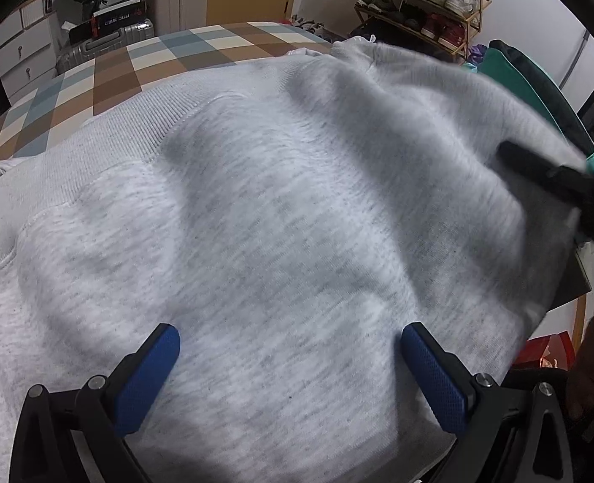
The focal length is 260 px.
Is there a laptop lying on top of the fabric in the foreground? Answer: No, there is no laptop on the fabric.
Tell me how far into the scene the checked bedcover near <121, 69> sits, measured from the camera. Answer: 0.245 meters.
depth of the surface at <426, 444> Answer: 0.079 meters.
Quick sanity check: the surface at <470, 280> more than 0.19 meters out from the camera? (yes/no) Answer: No.
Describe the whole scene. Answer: A light grey piece of soft fabric, which looks like a garment, fills most of the view, with two dark gripper fingers with blue pads pressing into it near the bottom. Behind it is a surface covered in a brown, cream and blue-grey checked cloth. Further back are white drawers, a dark ribbed case and a rack holding shoes.
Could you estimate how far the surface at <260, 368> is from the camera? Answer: 0.096 meters.
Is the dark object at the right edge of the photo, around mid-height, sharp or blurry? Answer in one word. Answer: Blurry
